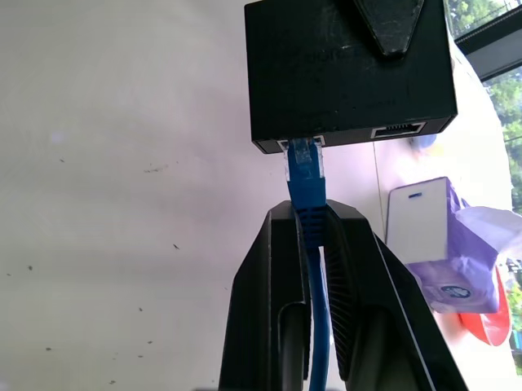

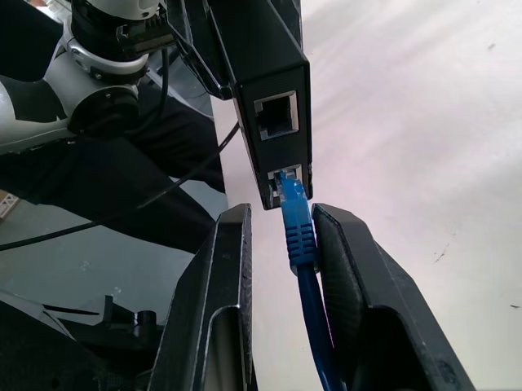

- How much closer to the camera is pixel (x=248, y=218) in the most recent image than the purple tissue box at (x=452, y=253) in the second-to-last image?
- 180mm
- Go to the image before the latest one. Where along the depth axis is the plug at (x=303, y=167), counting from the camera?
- 88mm
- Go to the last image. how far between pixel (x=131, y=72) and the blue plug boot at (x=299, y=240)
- 217mm
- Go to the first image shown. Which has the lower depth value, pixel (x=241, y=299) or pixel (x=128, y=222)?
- pixel (x=241, y=299)
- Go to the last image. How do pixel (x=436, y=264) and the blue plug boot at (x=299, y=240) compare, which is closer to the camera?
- the blue plug boot at (x=299, y=240)
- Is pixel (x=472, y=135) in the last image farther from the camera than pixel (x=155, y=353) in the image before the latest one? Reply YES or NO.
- YES
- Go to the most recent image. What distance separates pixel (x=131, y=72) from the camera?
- 244mm
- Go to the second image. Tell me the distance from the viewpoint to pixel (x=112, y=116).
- 264mm
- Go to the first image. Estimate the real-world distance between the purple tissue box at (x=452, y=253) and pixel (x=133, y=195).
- 263mm
